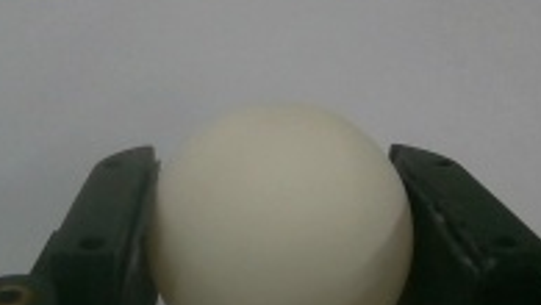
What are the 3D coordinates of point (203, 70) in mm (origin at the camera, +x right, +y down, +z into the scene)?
(-19, -23, 172)

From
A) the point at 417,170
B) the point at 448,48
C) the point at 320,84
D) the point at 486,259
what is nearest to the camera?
the point at 486,259

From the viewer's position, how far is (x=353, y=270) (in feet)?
0.234

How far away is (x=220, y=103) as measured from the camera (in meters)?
0.167

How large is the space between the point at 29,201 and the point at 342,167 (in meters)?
0.095

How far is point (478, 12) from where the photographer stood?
0.697 ft

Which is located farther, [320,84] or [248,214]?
[320,84]

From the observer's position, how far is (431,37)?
0.201 meters

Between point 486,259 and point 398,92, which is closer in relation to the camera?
point 486,259

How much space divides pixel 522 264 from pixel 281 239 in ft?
0.082

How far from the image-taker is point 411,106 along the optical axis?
0.184 m

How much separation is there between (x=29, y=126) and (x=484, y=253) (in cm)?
12.1

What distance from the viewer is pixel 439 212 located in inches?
2.91

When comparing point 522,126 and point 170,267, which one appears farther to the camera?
point 522,126

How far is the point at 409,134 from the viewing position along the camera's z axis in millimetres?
178

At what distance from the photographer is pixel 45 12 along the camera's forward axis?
168mm

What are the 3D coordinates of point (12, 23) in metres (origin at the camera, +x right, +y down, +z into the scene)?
(-0.073, -0.036, 0.164)

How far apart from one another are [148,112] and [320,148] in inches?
3.79

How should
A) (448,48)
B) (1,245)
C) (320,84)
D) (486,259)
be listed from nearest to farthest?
(486,259) < (1,245) < (320,84) < (448,48)

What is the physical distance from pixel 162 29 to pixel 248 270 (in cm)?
12.0

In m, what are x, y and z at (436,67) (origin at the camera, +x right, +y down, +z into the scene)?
(0.052, -0.026, 0.194)

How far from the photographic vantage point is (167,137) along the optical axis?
0.158 meters

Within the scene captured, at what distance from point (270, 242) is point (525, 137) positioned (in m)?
0.143
